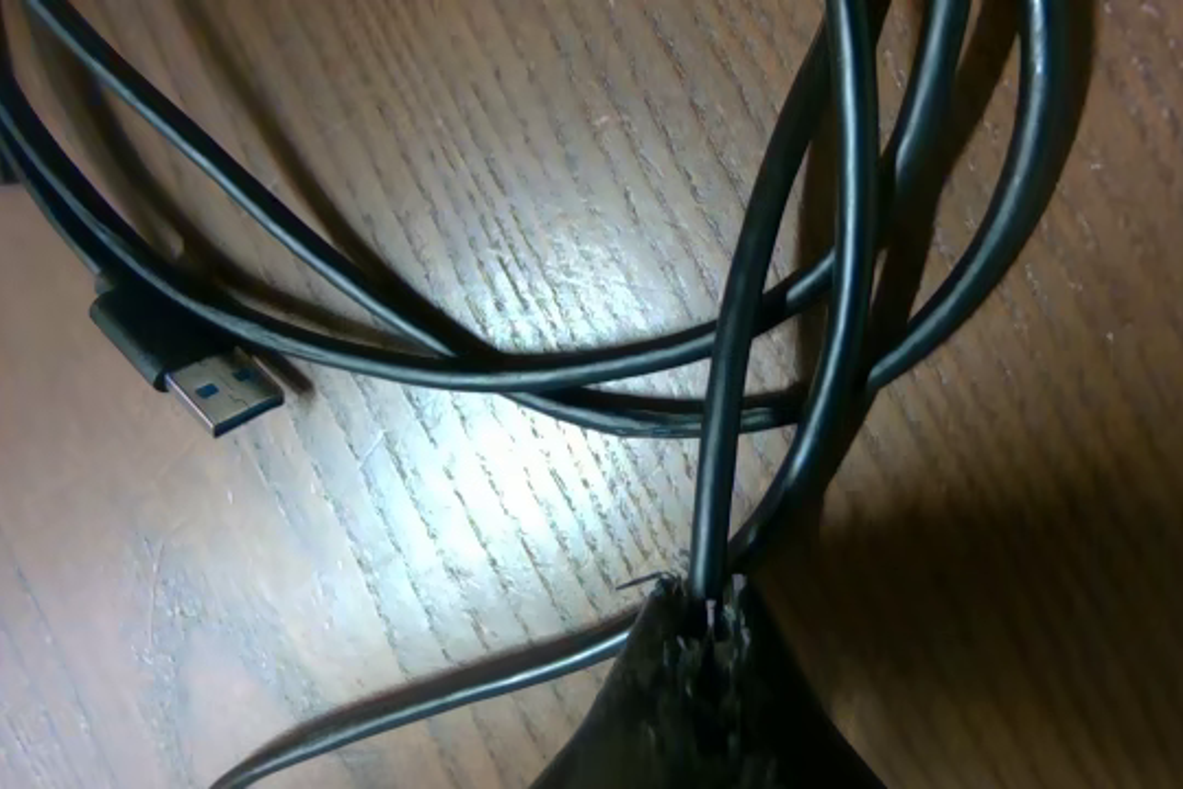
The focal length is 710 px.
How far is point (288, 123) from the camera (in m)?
0.113
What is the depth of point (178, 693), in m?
0.145
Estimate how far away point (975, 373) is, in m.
0.091
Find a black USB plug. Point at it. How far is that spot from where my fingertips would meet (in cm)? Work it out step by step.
Where the fingertips would meet: pixel (688, 652), depth ~ 9.5 cm
Black USB plug: pixel (182, 353), depth ~ 11.8 cm
Ahead = object depth - fingertip depth = 11.8 - 9.5 = 2.3 cm
Right of the fingertips ~ -8.4 cm
Down from the fingertips ~ -4.1 cm
Distance = sqrt(ahead**2 + right**2 + down**2) = sqrt(2.3**2 + (-8.4)**2 + (-4.1)**2) = 9.6 cm
